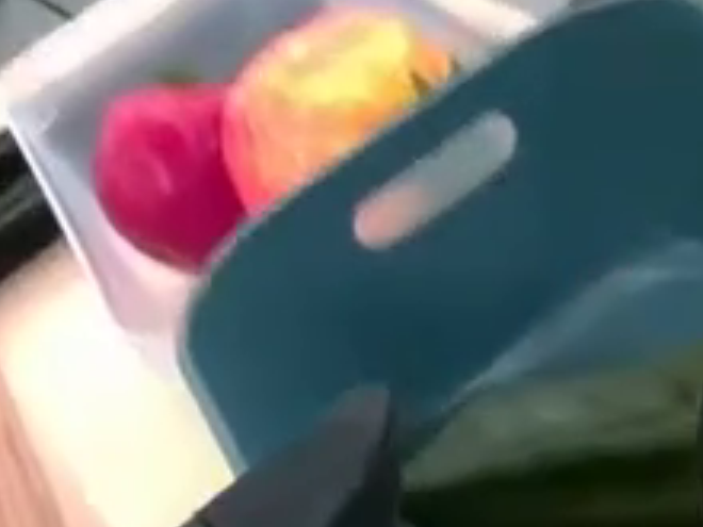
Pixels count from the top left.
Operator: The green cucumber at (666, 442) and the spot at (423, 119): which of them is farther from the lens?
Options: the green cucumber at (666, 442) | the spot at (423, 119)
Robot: the spot at (423, 119)
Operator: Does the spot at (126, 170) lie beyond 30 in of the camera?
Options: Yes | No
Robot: No
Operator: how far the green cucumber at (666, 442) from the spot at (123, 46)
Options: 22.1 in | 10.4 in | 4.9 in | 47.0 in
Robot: 10.4 in
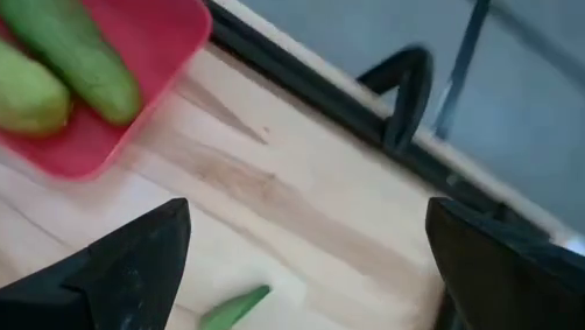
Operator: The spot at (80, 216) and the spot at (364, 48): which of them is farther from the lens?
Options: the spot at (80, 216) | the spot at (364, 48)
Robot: the spot at (364, 48)
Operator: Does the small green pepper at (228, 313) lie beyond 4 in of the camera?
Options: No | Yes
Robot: Yes
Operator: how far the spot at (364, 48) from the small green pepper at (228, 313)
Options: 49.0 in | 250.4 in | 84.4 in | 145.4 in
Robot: 49.0 in
